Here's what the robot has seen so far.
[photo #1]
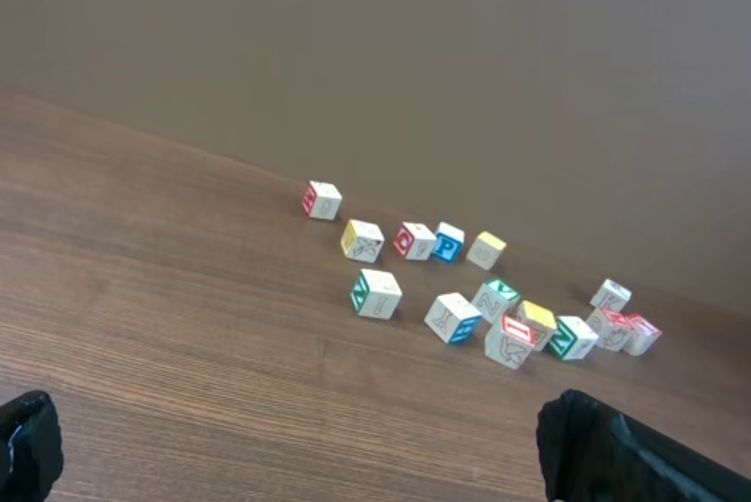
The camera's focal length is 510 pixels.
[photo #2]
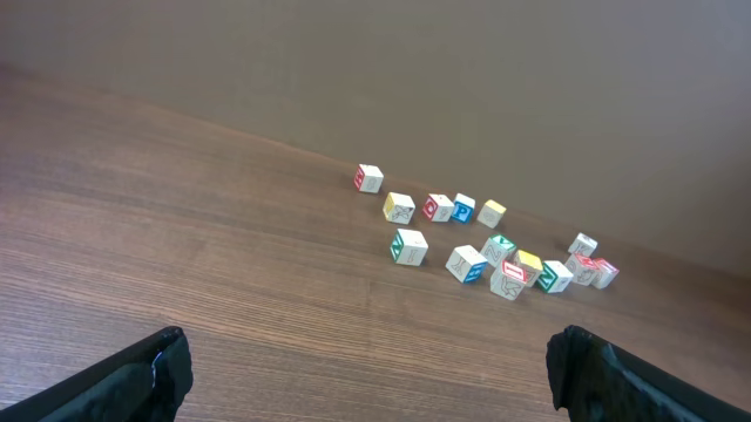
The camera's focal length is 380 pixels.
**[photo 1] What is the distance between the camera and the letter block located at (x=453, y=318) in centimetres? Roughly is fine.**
Roughly 43cm from the viewpoint.

